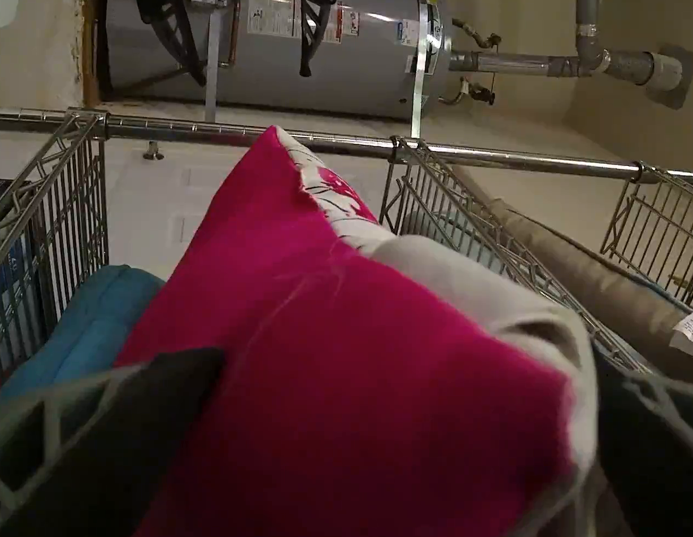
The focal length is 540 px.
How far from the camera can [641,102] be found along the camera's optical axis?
2.471 meters

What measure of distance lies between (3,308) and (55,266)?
112mm

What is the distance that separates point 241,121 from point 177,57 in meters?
1.844

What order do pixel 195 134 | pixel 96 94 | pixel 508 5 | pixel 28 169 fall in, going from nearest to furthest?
pixel 28 169, pixel 195 134, pixel 96 94, pixel 508 5

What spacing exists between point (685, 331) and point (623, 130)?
266.0cm

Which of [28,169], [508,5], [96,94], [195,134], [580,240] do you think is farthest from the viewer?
[508,5]

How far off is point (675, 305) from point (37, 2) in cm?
205.4

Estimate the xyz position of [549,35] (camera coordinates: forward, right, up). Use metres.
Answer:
(2.760, 1.131, 1.304)

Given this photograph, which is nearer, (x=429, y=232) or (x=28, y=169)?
(x=28, y=169)

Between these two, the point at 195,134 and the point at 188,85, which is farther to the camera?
the point at 188,85

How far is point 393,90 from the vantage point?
2.263m

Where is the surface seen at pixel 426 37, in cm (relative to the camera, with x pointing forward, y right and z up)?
(216.0, 33.6, 98.4)

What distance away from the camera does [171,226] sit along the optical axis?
143.6cm

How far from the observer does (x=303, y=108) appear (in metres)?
2.351

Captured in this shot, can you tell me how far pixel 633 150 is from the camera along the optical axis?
2548mm

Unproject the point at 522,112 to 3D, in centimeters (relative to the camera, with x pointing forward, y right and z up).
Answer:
(291.6, 101.1, 89.3)

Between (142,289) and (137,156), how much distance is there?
4.817 ft

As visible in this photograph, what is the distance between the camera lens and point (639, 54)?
7.368 feet

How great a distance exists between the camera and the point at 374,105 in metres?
2.331

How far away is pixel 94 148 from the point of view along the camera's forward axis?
56.9 centimetres

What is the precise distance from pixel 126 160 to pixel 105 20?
1.933 feet

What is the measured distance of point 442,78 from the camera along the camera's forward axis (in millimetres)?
2278
